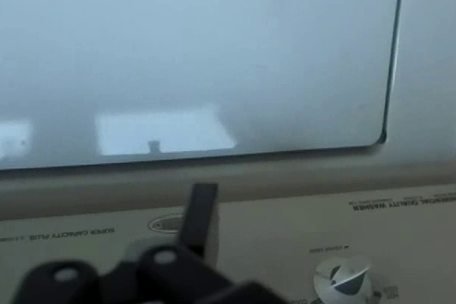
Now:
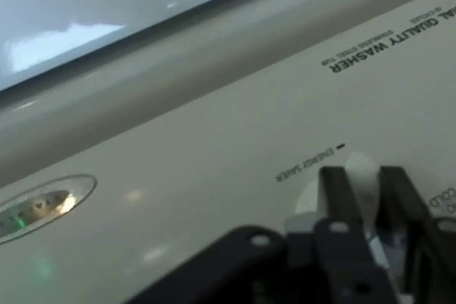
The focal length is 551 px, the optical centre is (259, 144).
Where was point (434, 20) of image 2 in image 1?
[416, 202]
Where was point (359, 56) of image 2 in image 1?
[370, 206]
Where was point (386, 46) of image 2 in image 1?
[386, 206]
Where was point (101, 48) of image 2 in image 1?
[237, 155]
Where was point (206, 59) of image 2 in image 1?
[287, 179]
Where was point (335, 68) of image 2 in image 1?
[355, 208]
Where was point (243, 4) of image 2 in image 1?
[316, 157]
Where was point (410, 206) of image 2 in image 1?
on the gripper
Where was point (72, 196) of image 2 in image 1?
hidden
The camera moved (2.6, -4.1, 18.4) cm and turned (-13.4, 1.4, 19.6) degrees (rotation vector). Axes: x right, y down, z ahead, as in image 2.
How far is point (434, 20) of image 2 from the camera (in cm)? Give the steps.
Match in image 1: (416, 202)
Lens distortion: small
Without the rotation = (416, 202) rotated by (13.4, -1.4, -19.6) degrees = (392, 21)
Disparity in x = 392 - 434 = -42 px
Pixels from centre = 392 - 259 = 133 px
Depth = (focal length * move right - pixels from centre * move ahead) / disparity = (551 * 2.6 - 133 * 18.4) / (-42) = (1432.6 - 2447.2) / (-42) = -1014.6 / (-42) = 24.2 cm
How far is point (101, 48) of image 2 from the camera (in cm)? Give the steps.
Match in image 1: (237, 155)
Lens distortion: small
Without the rotation = (237, 155) rotated by (13.4, -1.4, -19.6) degrees = (206, 36)
Disparity in x = 206 - 101 = 105 px
Pixels from centre = 206 - 259 = -53 px
Depth = (focal length * move right - pixels from centre * move ahead) / disparity = (551 * 2.6 - (-53) * 18.4) / 105 = (1432.6 - (-975.2)) / 105 = 2407.8 / 105 = 22.9 cm
